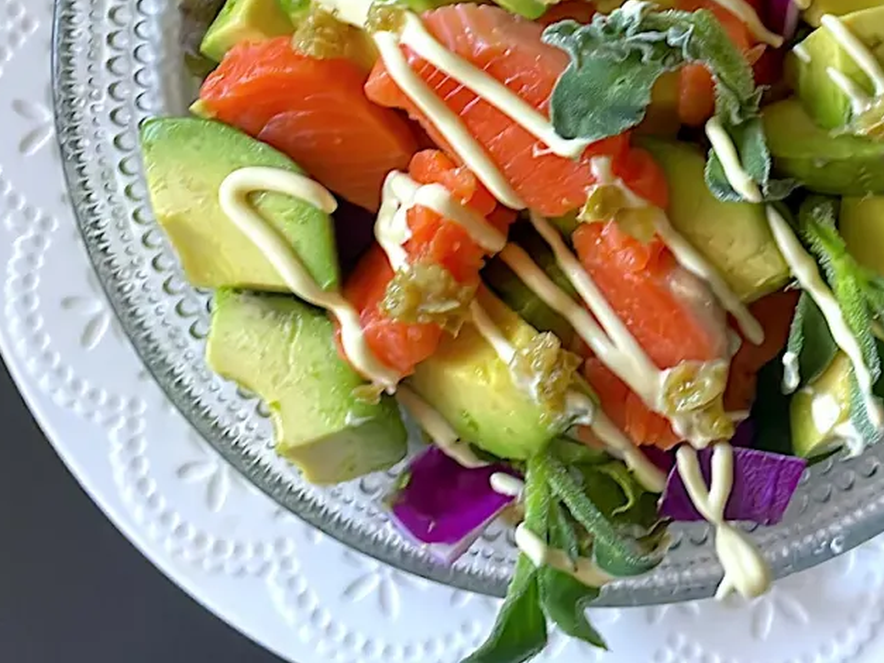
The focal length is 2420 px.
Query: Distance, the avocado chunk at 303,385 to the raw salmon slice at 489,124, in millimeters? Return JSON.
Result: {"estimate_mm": 60}
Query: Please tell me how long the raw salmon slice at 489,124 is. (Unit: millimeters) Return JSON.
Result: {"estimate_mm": 47}
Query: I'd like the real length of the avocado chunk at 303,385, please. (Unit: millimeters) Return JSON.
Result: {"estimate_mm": 42}
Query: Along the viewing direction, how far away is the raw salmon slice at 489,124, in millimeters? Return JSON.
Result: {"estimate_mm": 410}
